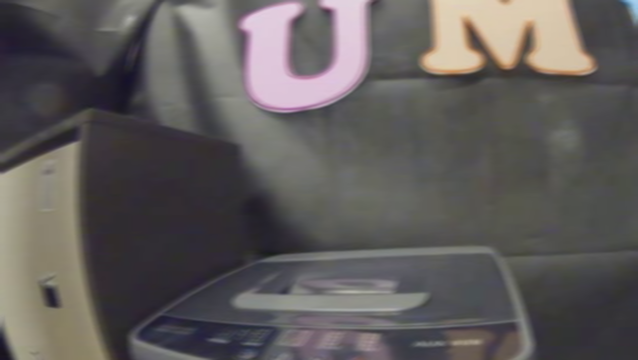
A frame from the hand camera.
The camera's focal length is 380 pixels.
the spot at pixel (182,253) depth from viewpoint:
448 mm
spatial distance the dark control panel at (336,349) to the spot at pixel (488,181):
474 mm
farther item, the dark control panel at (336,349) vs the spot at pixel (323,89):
The spot at pixel (323,89)
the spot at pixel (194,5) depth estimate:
851 mm
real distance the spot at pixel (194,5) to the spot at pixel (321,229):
729 mm
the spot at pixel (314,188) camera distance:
707 mm
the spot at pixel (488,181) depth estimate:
610 mm
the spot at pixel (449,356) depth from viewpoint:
216 mm
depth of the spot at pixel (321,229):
697 mm
